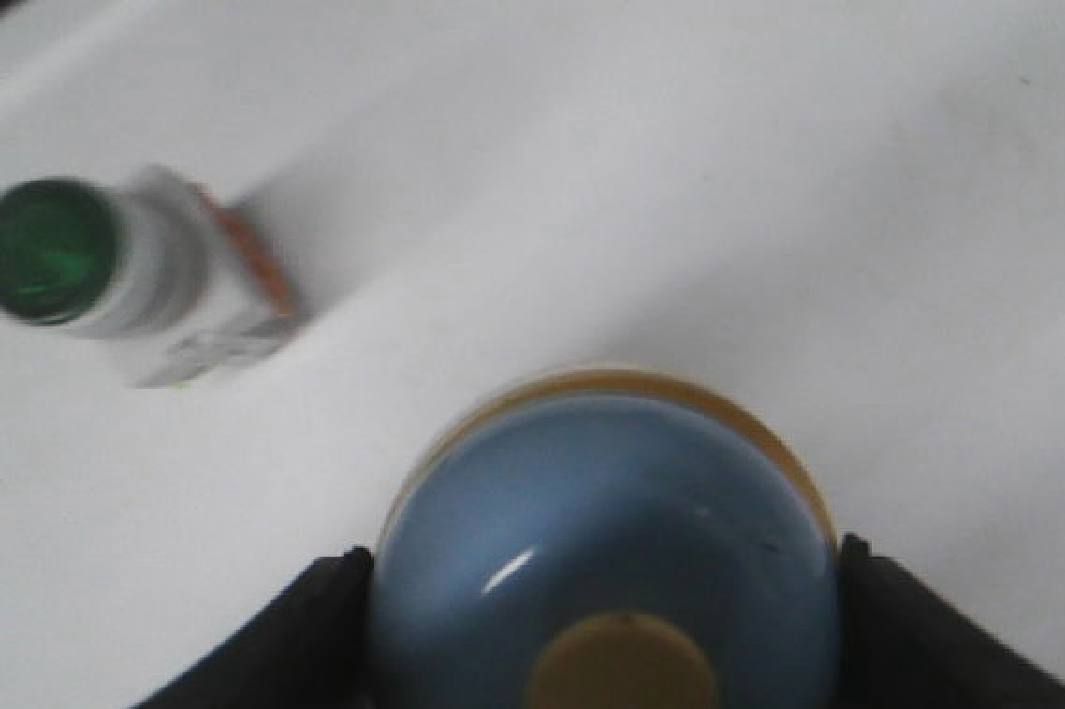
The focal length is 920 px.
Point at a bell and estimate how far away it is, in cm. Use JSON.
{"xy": [605, 618], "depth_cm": 9.1}
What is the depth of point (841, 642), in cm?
10.9
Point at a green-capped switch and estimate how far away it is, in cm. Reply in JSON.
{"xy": [113, 281], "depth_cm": 16.0}
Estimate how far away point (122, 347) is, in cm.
18.4
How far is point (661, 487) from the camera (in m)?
0.097
